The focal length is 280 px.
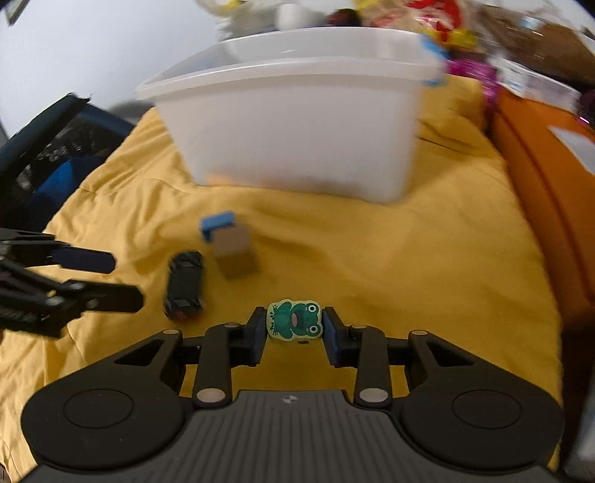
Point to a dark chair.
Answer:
(48, 148)

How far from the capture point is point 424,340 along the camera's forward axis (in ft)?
0.263

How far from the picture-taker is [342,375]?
0.508 feet

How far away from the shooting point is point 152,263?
23.5 centimetres

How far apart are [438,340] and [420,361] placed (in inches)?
0.57

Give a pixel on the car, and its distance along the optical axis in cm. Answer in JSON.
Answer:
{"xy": [185, 284], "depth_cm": 20.3}

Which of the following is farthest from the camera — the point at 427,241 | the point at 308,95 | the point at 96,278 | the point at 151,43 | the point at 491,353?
the point at 151,43

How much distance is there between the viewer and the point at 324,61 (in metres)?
0.143

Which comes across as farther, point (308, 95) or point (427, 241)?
point (427, 241)

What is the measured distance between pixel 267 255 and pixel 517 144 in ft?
1.060

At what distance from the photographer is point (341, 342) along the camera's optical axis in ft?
0.314

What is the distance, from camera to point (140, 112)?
0.853 m

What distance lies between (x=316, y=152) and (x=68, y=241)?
0.335 meters

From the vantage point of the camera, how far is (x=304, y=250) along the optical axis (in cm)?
21.9

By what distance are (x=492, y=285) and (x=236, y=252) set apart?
0.194 metres

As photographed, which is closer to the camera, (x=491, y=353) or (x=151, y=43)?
(x=491, y=353)

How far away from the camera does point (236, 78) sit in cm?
16.8

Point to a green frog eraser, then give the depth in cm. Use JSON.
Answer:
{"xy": [294, 320], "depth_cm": 12.3}

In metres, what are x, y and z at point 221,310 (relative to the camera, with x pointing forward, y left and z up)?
(0.199, 0.056, -0.045)

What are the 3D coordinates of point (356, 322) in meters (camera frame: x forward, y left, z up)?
(0.175, -0.040, -0.047)
